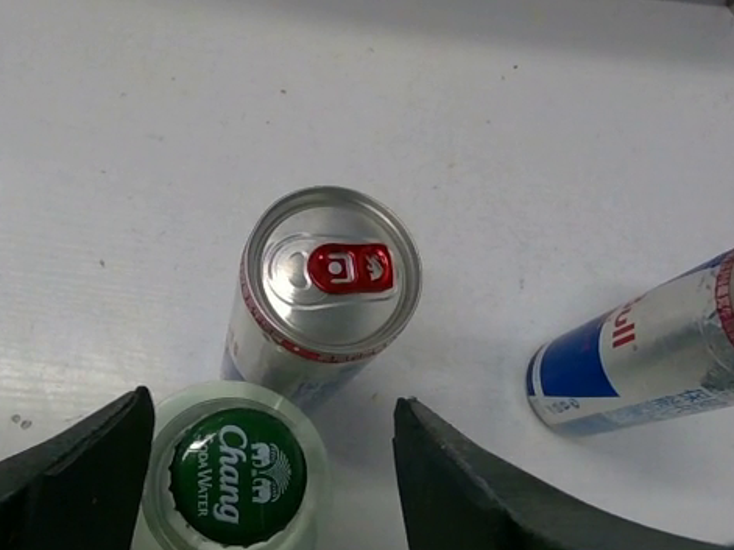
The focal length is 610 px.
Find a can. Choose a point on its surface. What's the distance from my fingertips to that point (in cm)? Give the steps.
Where the fingertips would meet: at (271, 410), depth ≈ 14.9 cm
Can: at (705, 341), depth ≈ 20.3 cm
Ahead = object depth - fingertip depth = 20.3 - 14.9 = 5.4 cm
Right of the fingertips ≈ 14.4 cm
Down from the fingertips ≈ -1.6 cm
Straight-line distance = √(ahead² + right² + down²) = √(5.4² + 14.4² + (-1.6)²) = 15.5 cm
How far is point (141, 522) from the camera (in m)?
0.154
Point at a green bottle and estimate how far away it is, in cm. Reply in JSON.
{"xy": [237, 485], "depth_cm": 11.7}
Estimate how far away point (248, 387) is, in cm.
17.4
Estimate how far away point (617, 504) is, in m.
0.309
